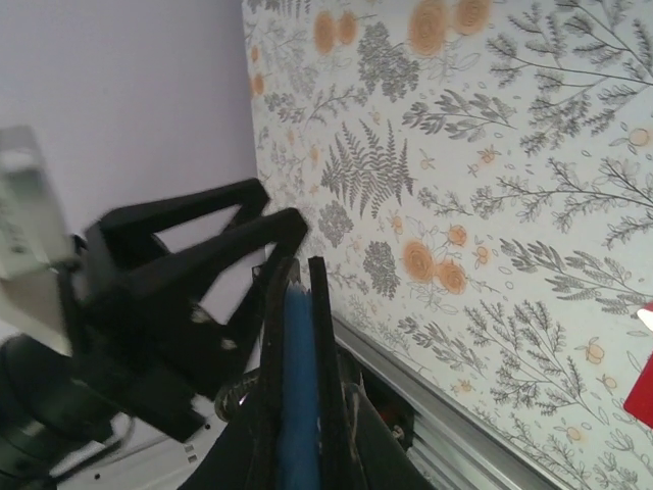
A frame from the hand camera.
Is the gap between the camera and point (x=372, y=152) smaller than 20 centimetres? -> no
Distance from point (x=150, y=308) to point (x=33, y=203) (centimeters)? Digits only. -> 5.2
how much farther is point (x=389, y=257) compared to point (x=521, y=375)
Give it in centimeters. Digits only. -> 10.5
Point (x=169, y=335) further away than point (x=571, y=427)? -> no
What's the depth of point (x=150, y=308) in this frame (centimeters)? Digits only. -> 15.6
